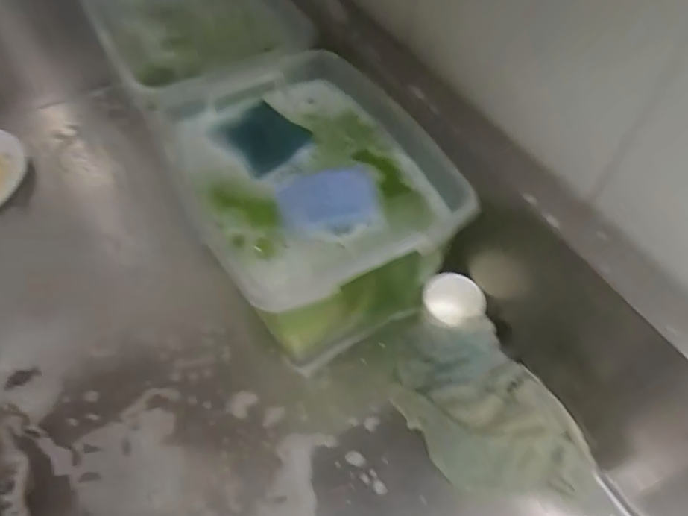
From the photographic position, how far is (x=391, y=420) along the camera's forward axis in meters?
0.517

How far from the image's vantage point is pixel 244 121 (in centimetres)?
56.9

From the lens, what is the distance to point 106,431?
512 mm

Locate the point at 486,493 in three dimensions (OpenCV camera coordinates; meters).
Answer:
(0.136, 0.224, 0.451)

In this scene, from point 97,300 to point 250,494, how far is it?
41.5 cm

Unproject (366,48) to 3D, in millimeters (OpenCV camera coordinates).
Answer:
(34, -320, 719)

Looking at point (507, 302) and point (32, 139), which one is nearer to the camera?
point (507, 302)

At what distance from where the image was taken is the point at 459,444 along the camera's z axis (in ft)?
1.563

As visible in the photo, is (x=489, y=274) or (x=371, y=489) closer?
(x=371, y=489)

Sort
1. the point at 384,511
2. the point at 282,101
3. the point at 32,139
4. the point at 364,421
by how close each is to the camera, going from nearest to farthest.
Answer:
the point at 384,511 < the point at 364,421 < the point at 282,101 < the point at 32,139

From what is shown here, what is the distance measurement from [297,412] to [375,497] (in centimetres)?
12.0

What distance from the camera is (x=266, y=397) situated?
54.0cm

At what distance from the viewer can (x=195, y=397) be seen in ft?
1.775

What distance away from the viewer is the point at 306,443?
506 mm

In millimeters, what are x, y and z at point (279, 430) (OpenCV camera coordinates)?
(-70, 188, 516)

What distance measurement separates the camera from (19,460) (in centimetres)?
49.6

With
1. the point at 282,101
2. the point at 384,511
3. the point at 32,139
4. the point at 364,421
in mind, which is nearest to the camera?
the point at 384,511

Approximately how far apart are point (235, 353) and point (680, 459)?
48.3cm

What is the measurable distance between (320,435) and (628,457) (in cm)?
31.7

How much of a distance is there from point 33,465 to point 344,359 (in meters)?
0.346

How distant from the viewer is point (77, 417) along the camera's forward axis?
52.2 cm

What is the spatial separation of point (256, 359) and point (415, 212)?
0.258 metres
